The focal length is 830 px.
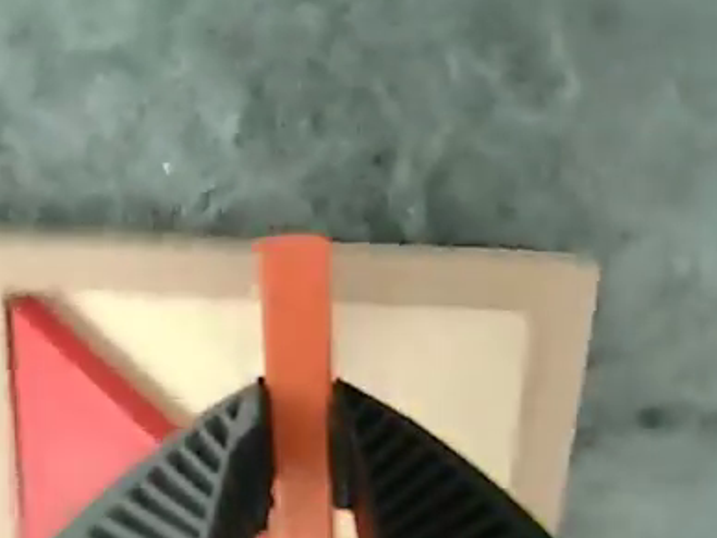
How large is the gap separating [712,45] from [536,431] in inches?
3.33

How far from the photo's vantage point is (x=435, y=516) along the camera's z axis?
0.316 ft

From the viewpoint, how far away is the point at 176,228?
6.59 inches

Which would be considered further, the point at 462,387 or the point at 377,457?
the point at 462,387

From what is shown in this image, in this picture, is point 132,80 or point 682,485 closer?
point 132,80

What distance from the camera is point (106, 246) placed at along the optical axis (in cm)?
16.0

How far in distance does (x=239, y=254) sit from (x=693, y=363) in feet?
0.34

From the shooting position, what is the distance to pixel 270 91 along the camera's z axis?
162mm

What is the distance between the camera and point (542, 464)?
0.577 ft

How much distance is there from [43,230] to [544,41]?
0.10m

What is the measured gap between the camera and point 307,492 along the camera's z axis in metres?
0.13

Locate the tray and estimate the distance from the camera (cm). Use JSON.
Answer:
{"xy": [560, 361], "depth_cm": 17.0}

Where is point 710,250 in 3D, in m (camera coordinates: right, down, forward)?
(0.074, -0.004, 0.177)

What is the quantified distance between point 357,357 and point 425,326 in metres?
0.02

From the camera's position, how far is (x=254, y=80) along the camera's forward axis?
162 millimetres

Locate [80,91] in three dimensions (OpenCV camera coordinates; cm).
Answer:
(-5.2, -3.3, 16.1)

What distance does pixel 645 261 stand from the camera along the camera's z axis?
17.6 cm

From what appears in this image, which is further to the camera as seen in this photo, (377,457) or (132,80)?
(132,80)
